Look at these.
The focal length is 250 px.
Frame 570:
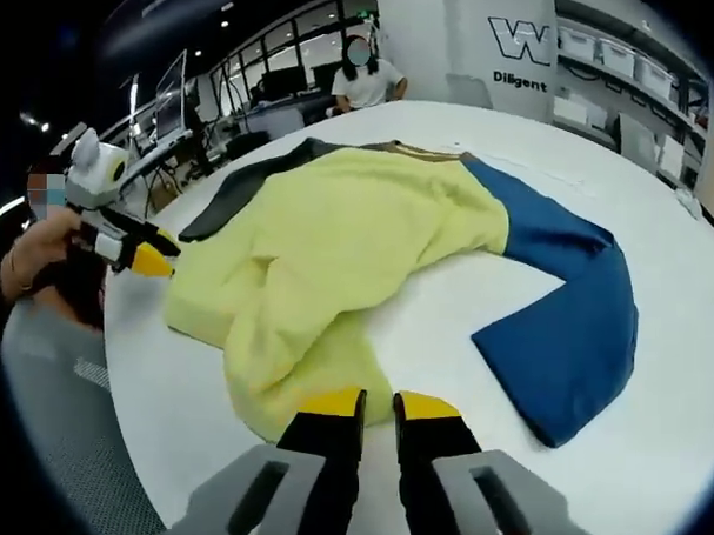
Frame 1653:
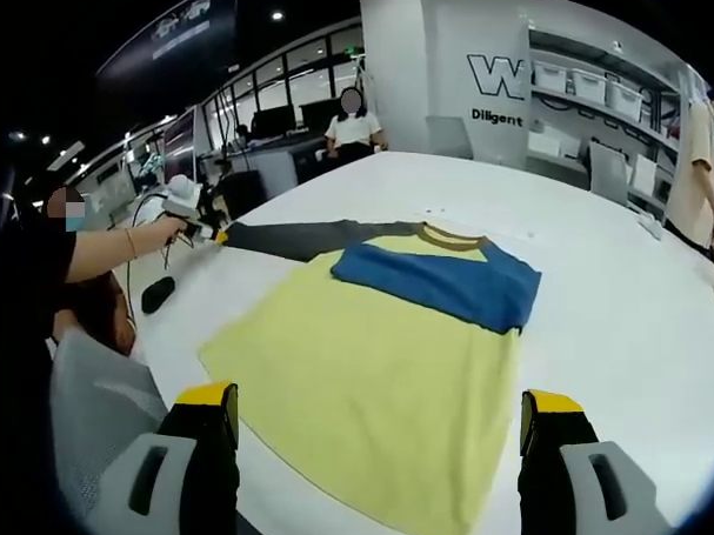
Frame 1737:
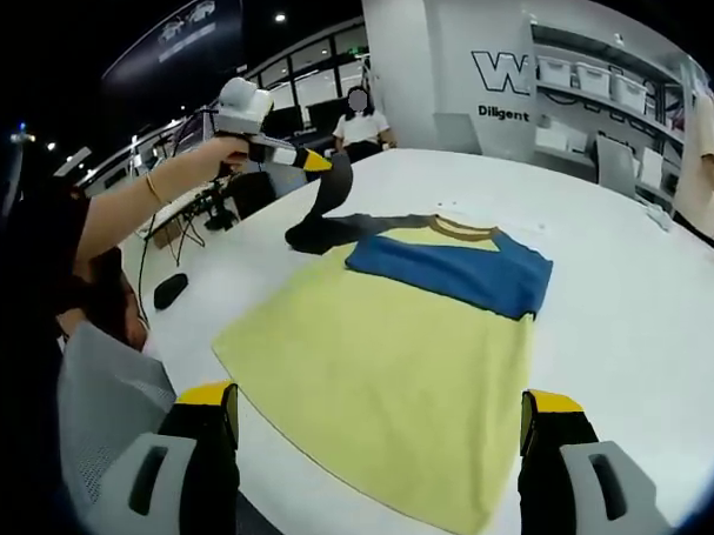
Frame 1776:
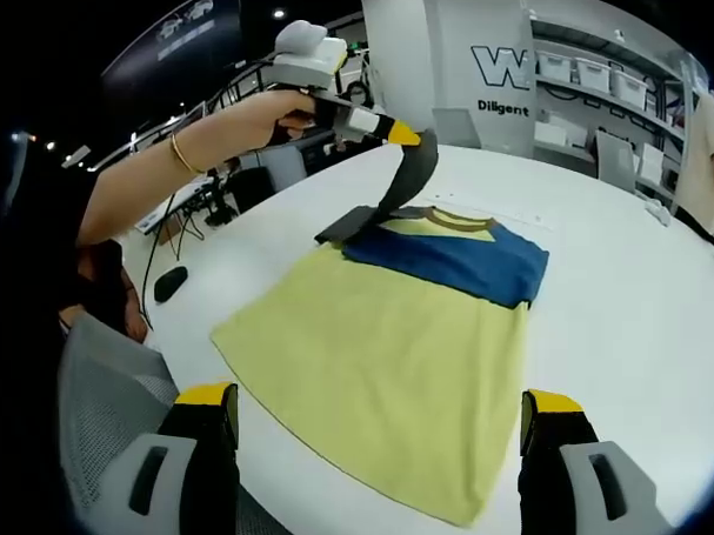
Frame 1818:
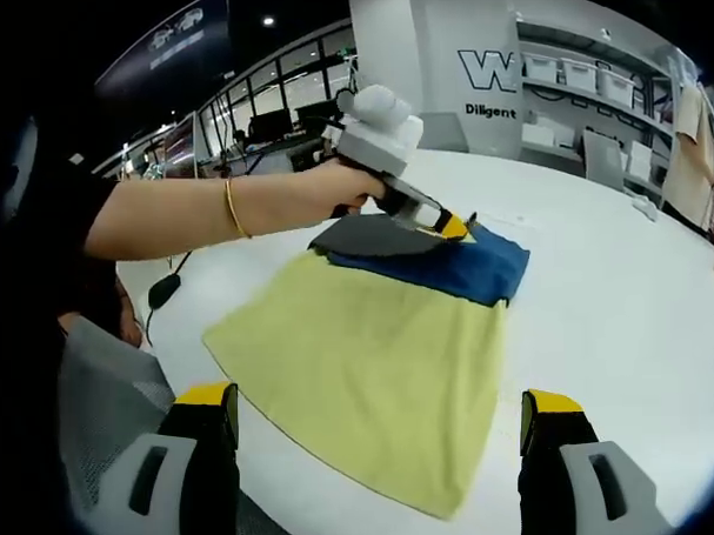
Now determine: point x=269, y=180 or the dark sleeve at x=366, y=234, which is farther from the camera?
The dark sleeve at x=366, y=234.
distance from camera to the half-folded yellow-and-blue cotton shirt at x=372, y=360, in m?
0.247 m.
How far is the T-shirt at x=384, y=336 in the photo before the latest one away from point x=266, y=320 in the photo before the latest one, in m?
0.157 m.
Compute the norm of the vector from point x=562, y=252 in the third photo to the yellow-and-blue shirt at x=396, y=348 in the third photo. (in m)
0.348 m.
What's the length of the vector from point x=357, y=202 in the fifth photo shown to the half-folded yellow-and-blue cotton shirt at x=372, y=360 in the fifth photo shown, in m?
0.166 m.
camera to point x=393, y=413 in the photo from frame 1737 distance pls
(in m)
0.195 m.
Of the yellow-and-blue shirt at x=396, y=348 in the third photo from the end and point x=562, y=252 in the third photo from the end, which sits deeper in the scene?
Point x=562, y=252 in the third photo from the end.
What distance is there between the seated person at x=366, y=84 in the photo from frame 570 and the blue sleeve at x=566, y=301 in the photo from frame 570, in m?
2.065 m.
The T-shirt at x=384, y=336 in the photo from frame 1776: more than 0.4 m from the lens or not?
Nope.
